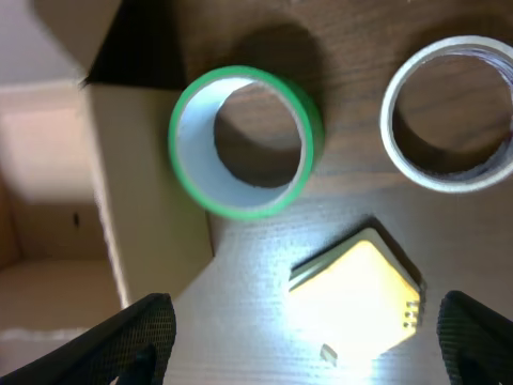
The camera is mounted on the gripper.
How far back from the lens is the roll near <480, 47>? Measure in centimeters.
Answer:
19.4
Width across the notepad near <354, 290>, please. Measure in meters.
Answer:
0.084
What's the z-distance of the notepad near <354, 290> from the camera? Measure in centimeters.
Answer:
24.4
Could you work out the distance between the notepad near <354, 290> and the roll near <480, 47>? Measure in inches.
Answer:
6.7
